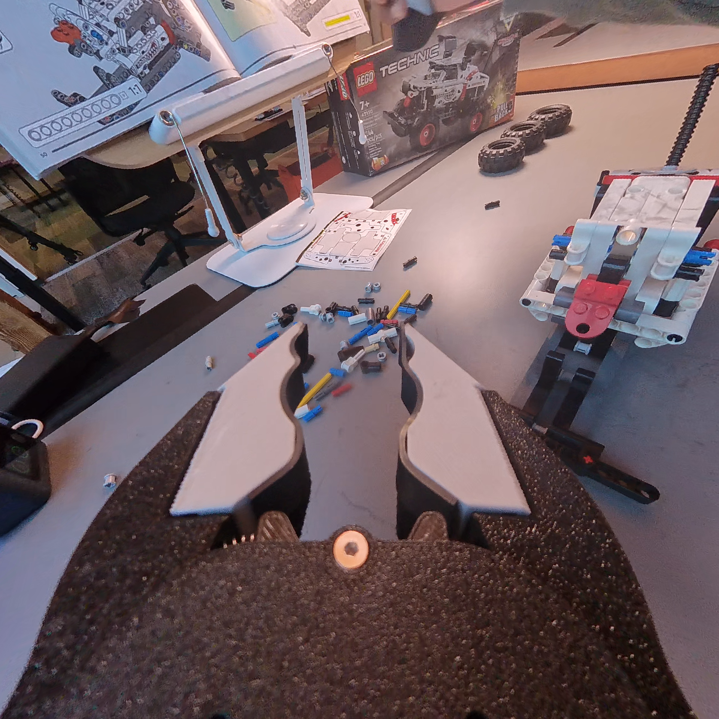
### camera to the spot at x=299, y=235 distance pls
The depth is 412 mm.

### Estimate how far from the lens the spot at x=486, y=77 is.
I'd say 458 mm.

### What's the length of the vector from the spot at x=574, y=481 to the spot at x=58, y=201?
~5873 mm

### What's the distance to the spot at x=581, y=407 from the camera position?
I'd say 179 mm.

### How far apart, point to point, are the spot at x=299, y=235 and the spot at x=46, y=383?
322 mm

